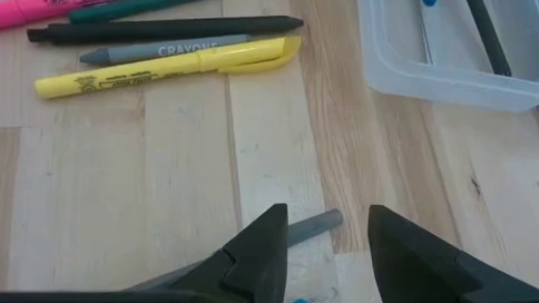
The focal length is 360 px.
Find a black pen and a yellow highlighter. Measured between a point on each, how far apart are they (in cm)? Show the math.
Black pen: at (166, 29), depth: about 19.8 cm
Yellow highlighter: at (166, 68), depth: about 18.6 cm
Gap across the image: about 2.5 cm
Depth gap = 19.8 - 18.6 = 1.2 cm
Total distance = sqrt(gap across the image^2 + depth gap^2) = sqrt(2.5^2 + 1.2^2) = 2.8 cm
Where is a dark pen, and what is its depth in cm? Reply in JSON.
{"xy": [480, 15], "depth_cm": 25.9}
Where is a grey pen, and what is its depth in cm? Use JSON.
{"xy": [315, 226], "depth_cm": 18.0}
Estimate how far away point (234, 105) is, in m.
0.197
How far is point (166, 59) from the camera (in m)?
0.187
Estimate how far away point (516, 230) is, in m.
0.219
